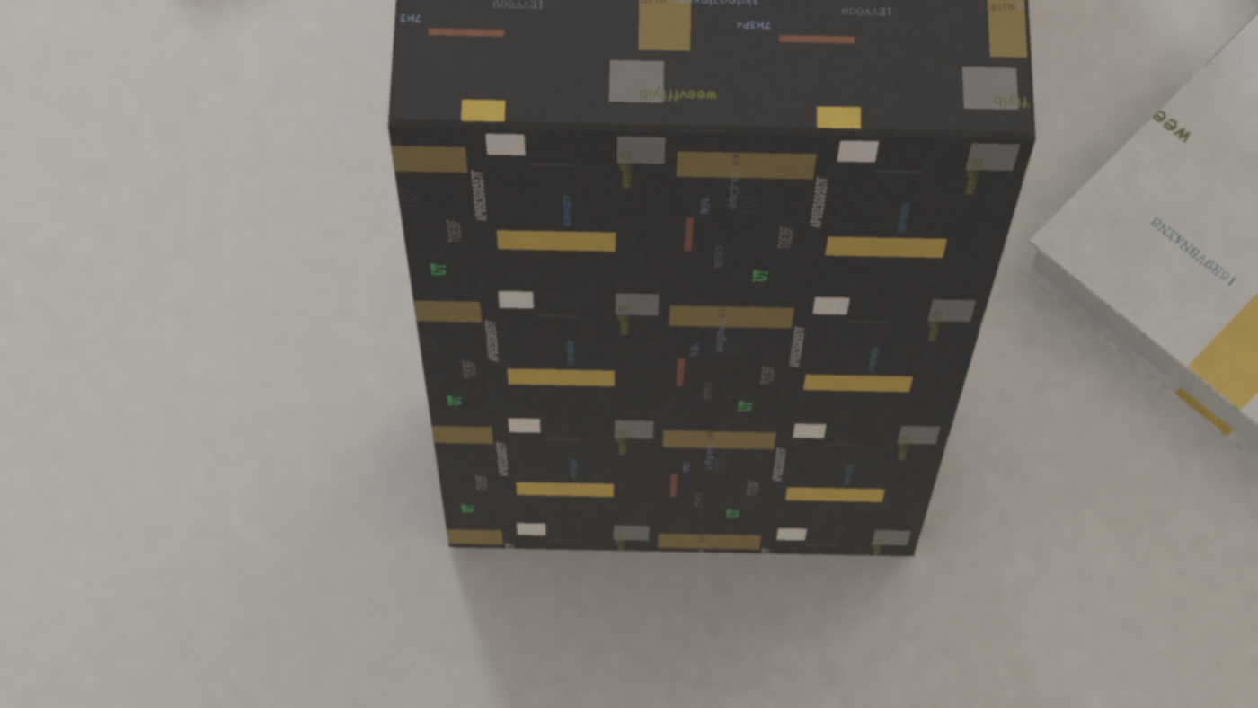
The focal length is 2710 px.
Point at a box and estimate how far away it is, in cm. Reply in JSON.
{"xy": [702, 260], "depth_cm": 43.1}
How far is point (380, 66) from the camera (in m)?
0.598
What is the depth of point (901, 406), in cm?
48.2
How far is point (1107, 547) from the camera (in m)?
0.552
